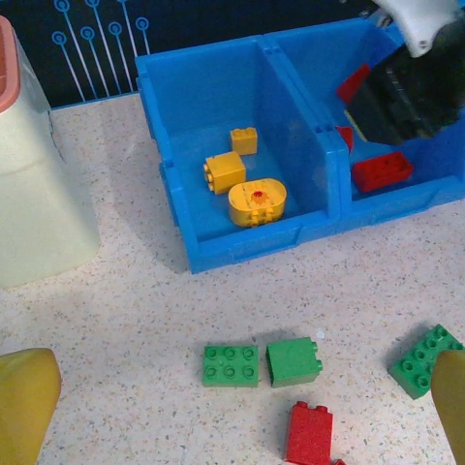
from the camera's view, the small yellow brick at (243, 138) is, relative to the green block at (411, 372), on the left.
Since the green brick at (231, 365) won't move, the green block at (411, 372) must go to the left in the image to meet it.
In image terms, the vertical direction the green block at (411, 372) must move to reach the small yellow brick at (243, 138) is up.
